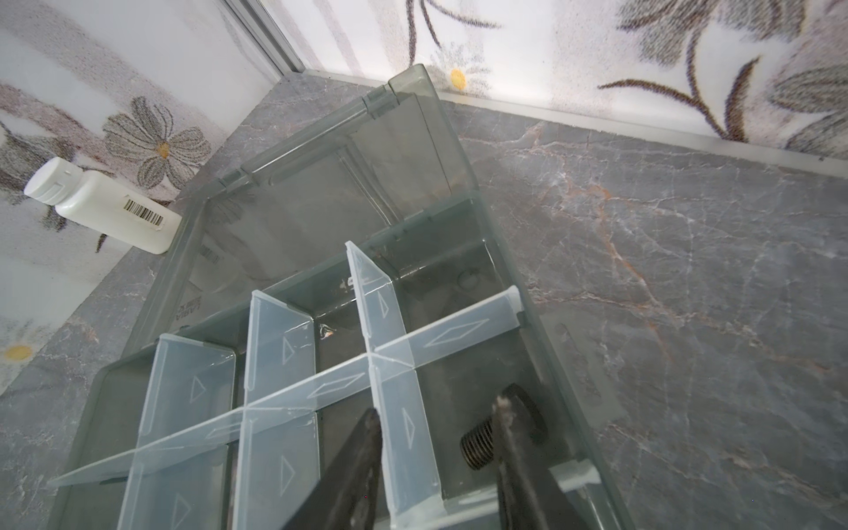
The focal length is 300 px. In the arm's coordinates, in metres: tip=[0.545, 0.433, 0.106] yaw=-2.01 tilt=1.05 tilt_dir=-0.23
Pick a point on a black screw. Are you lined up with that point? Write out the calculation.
Black screw: at (475, 444)
Where the gripper would land if lowered vertically: (477, 433)
Offset right in the image ≈ -0.001 m
Offset up in the image ≈ -0.004 m
Image right, in the arm's axes = (cos(yaw), sin(yaw)) = (cos(-2.01), sin(-2.01)) = (-0.425, -0.905)
Image up, in the arm's axes = (-sin(yaw), cos(yaw)) = (0.905, -0.425)
Move = offset right × image right + offset up × image up = -0.001 × (-0.425, -0.905) + (-0.004) × (0.905, -0.425) = (-0.003, 0.003) m
Target = tip + move = (0.545, 0.433) + (-0.003, 0.003) = (0.542, 0.436) m
Distance to move = √((-0.003)² + 0.003²) = 0.004 m
Lined up (within 0.02 m)? 0.004 < 0.02, so yes
